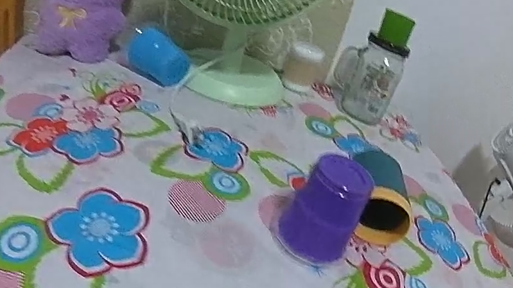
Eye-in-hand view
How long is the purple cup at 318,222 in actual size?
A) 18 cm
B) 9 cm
B)
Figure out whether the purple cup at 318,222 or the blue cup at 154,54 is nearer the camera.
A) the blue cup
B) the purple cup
B)
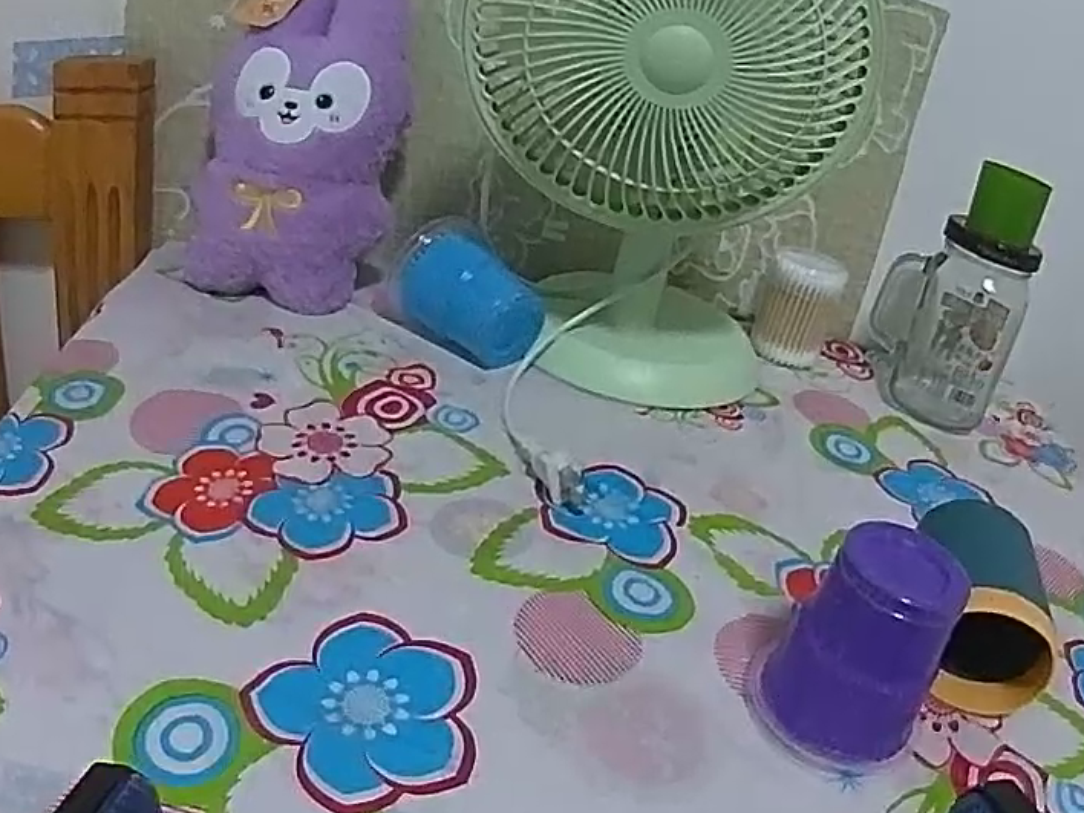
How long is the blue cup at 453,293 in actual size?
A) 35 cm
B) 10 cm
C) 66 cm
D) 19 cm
B)
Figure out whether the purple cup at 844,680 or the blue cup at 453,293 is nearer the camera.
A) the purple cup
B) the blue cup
A)
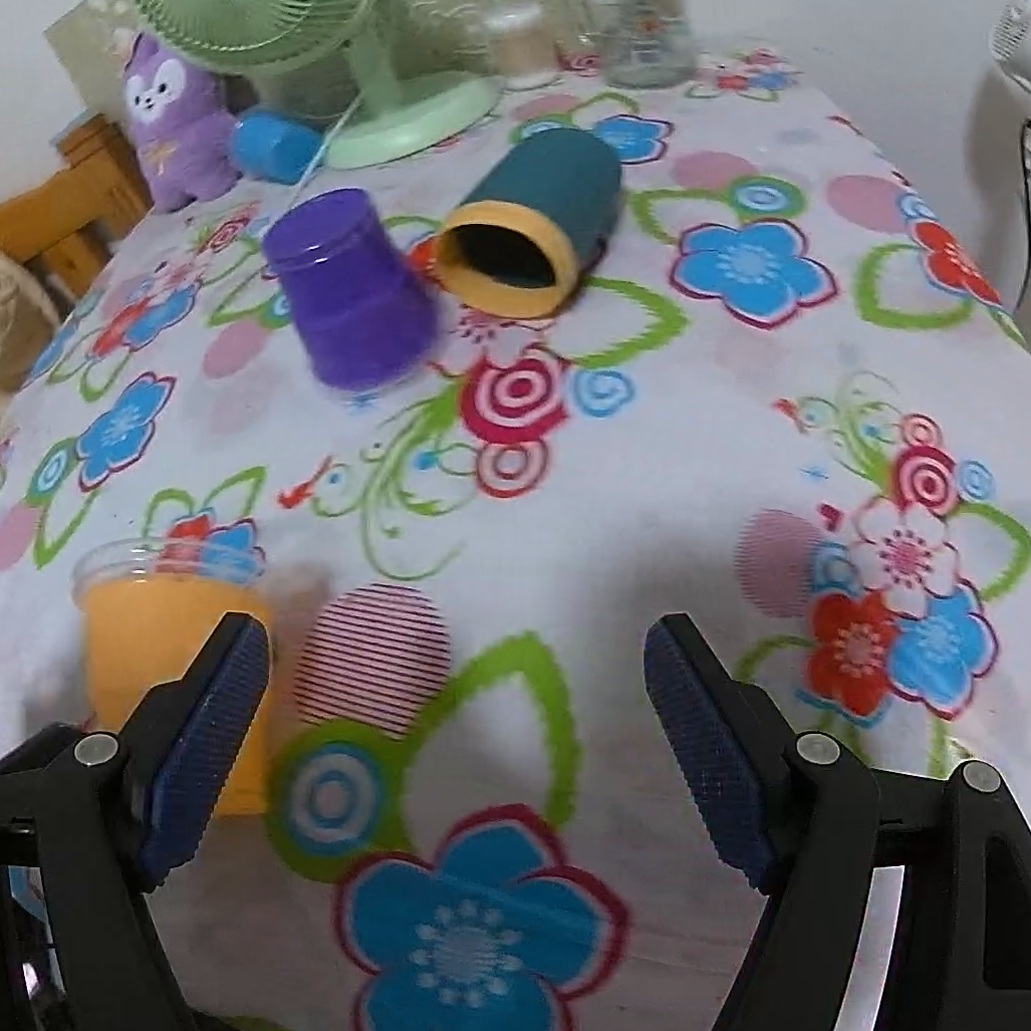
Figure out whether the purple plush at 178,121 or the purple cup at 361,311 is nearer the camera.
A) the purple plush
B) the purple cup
B)
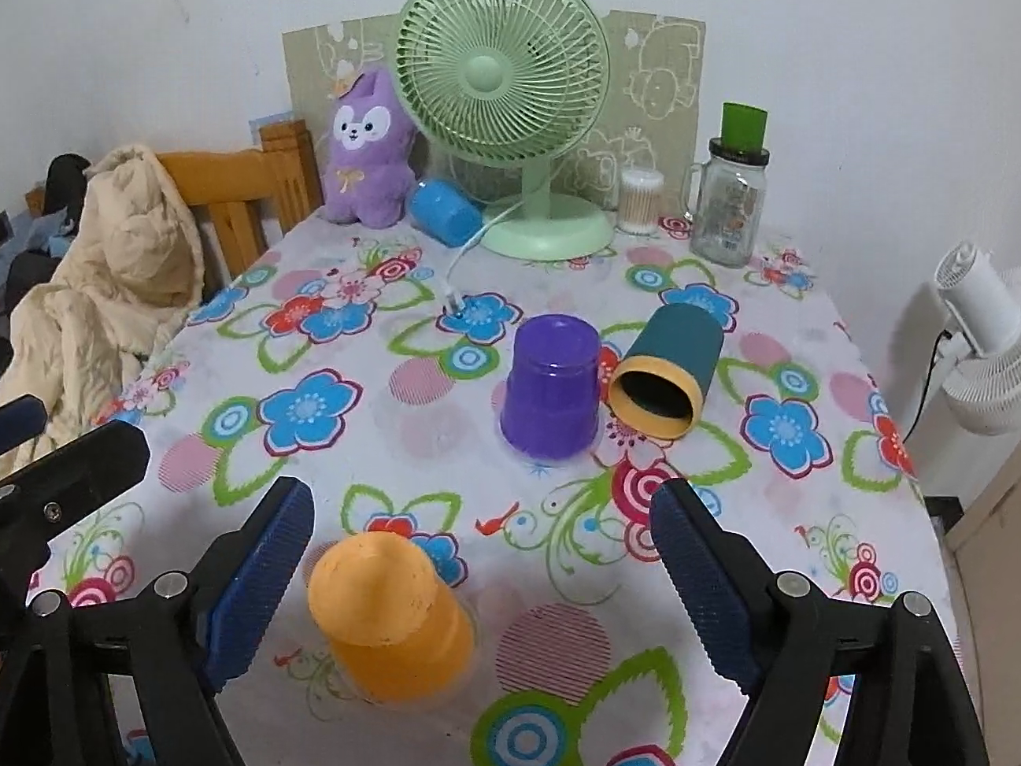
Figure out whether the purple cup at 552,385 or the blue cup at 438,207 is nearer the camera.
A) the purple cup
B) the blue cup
A)
